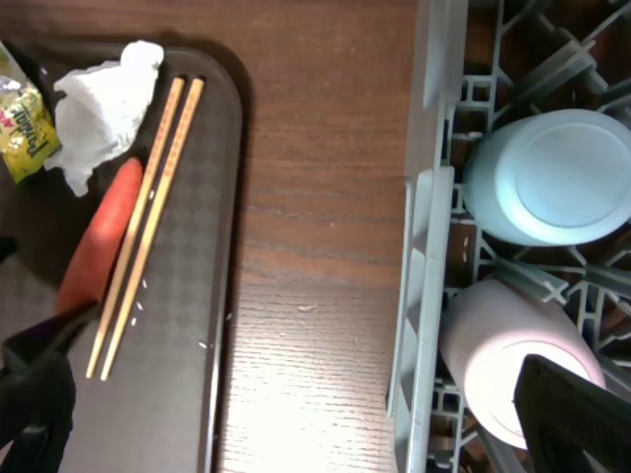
How far is pixel column 485, row 262 from me, looking through this camera in millimeters? Number only.
Answer: 271
Where along the depth axis is pixel column 391, row 241, counting from the camera in millimeters? Number only.
Answer: 296
Assess if pixel column 128, row 95 is at a larger distance from the camera than pixel column 506, row 292. (Y/N)
Answer: Y
